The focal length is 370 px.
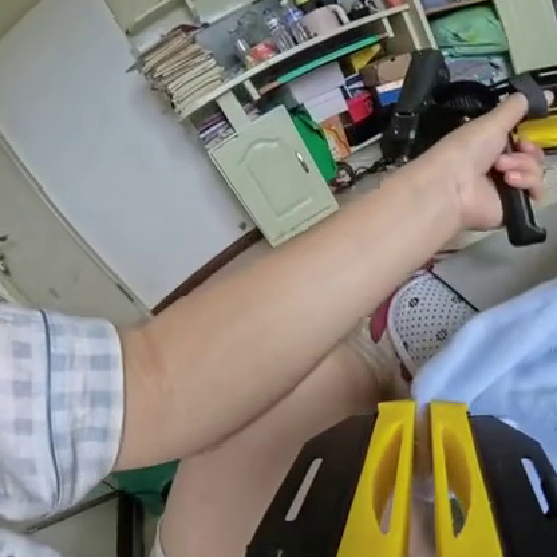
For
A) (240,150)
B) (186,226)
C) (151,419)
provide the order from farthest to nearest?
(186,226)
(240,150)
(151,419)

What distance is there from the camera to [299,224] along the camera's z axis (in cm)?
226.1

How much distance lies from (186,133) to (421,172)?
2.49 metres

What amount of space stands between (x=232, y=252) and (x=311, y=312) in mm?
2640

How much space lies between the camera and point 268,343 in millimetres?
229

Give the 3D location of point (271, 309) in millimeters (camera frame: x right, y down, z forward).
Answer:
(-4, 18, 231)

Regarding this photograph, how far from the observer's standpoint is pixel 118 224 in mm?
2619

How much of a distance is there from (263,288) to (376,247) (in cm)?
7.4

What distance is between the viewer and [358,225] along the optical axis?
0.24m

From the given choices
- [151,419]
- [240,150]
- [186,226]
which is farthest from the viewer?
[186,226]

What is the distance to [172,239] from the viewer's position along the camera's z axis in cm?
274.0

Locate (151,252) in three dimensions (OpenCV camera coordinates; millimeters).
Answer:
(-890, -215, 2745)

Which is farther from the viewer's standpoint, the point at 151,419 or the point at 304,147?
the point at 304,147

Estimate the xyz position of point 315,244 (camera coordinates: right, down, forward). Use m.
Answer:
(0.022, -0.021, 0.243)

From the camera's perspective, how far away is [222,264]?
2.86m

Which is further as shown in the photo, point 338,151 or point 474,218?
point 338,151

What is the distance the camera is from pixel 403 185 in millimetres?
247

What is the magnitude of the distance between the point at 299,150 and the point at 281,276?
2.00m

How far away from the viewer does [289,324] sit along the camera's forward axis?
23.0cm

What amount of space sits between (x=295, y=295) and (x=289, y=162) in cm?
199.2

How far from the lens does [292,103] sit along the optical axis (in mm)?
2261

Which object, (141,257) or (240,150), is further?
(141,257)
